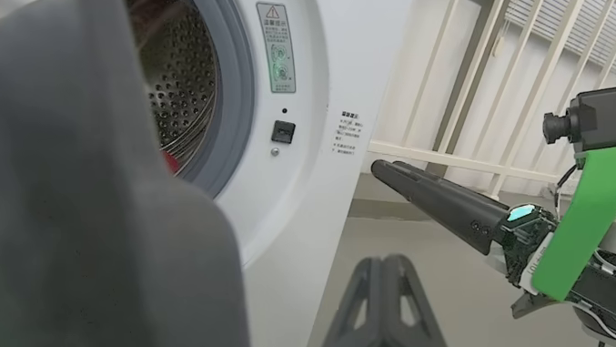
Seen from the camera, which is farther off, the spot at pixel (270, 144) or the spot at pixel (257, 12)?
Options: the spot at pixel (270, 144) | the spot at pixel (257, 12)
the spot at pixel (270, 144)
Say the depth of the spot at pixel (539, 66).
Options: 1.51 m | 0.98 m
1.51 m
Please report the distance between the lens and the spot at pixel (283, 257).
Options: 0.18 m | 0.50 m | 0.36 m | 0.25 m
0.50 m
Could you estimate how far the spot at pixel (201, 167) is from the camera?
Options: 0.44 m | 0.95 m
0.44 m
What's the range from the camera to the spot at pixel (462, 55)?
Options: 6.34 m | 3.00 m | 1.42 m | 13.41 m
1.42 m
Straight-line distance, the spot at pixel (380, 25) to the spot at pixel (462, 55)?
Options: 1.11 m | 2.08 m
1.11 m
